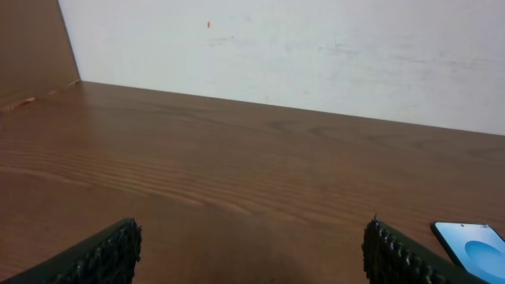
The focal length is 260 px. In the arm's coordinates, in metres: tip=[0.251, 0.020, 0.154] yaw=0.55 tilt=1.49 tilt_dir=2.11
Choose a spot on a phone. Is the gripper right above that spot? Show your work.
Phone: at (472, 243)
Going straight down, the gripper lands: below the picture
Offset right in the picture ≈ 0.268 m
Offset up in the picture ≈ 0.129 m
Picture right, in the arm's axes = (cos(yaw), sin(yaw)) = (cos(0.55), sin(0.55)) = (0.853, 0.523)
Picture up, in the arm's axes = (-sin(yaw), cos(yaw)) = (-0.523, 0.853)
Move = offset right × picture right + offset up × picture up = 0.268 × (0.853, 0.523) + 0.129 × (-0.523, 0.853) = (0.161, 0.250) m
New position = tip + move = (0.251, 0.020) + (0.161, 0.250) = (0.412, 0.270) m
Length of the move = √(0.161² + 0.250²) = 0.297 m
Lined up (within 0.02 m)? 0.297 ≥ 0.02, so no
